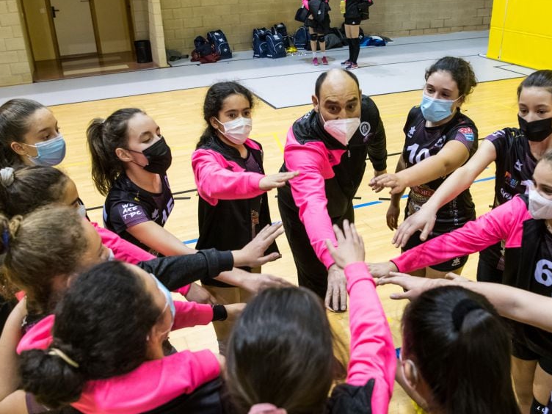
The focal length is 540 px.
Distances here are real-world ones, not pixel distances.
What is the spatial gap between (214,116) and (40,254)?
1.36 meters

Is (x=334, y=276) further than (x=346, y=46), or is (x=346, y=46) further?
(x=346, y=46)

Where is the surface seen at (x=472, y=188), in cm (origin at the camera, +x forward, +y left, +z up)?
(586, -219, 21)

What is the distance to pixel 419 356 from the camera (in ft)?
4.48

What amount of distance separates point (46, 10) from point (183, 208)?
369 inches

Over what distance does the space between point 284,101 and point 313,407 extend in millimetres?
8131

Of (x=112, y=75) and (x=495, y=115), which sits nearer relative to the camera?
(x=495, y=115)

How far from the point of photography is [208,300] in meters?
2.49

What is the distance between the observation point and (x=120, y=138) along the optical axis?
8.95 ft

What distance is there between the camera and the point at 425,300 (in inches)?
55.5

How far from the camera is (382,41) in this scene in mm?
13469

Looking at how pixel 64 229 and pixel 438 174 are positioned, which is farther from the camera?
pixel 438 174

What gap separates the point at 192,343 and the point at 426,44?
1175 cm

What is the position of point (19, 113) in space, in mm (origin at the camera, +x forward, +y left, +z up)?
(2896, 1325, 485)

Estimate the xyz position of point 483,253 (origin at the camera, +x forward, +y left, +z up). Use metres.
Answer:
(2.91, -1.15, -0.26)

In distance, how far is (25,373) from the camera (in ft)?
4.55

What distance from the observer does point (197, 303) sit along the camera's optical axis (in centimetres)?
227

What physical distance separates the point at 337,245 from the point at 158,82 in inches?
368

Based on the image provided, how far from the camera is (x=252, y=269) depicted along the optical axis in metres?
3.32

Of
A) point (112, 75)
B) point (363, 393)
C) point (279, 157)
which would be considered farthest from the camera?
point (112, 75)

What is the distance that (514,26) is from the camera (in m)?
11.0

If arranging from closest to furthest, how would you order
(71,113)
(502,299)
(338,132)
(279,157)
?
(502,299) → (338,132) → (279,157) → (71,113)

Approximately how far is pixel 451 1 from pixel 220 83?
1359 cm
